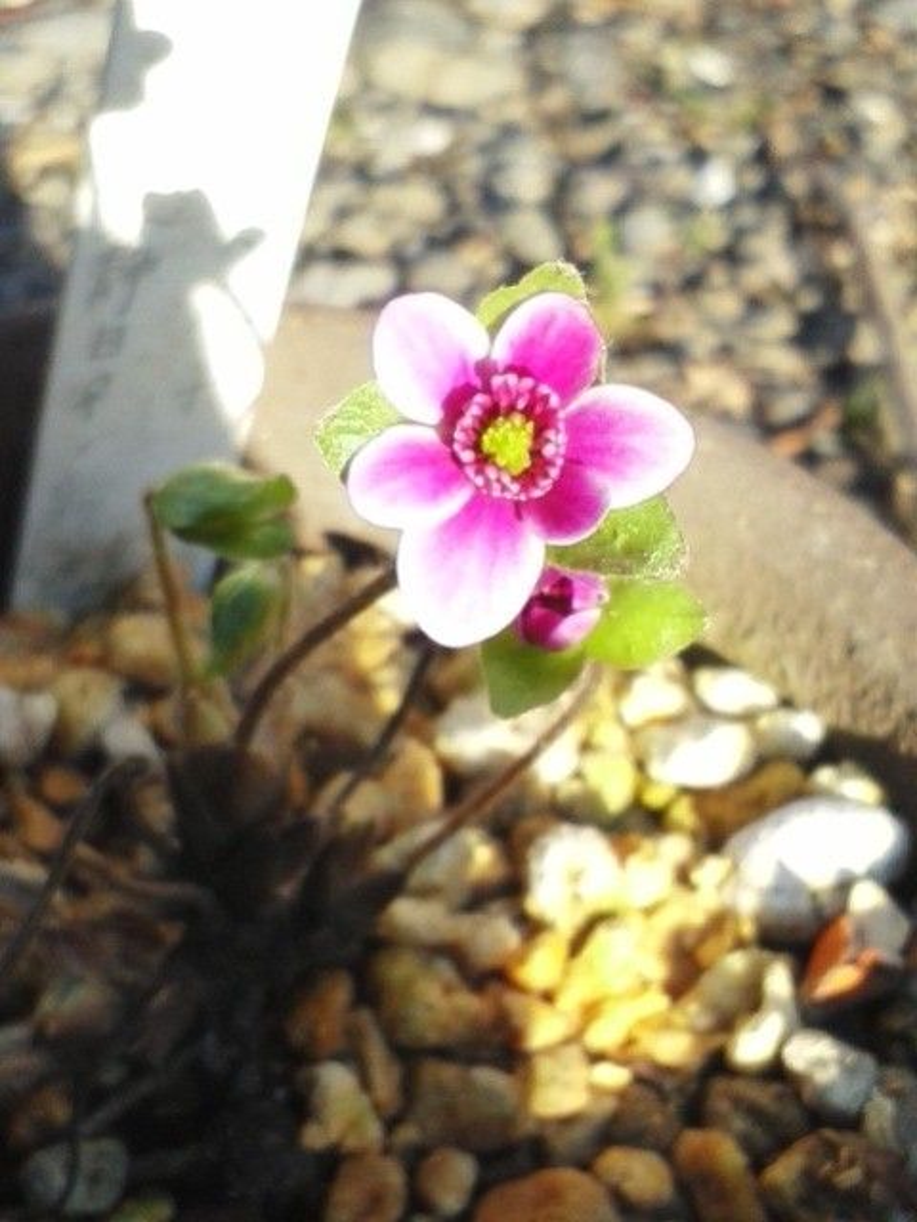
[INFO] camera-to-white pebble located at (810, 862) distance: 29.4cm.
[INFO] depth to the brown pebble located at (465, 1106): 27.5cm.
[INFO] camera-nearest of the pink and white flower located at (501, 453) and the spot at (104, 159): The pink and white flower located at (501, 453).
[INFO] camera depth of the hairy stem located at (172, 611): 25.6cm.
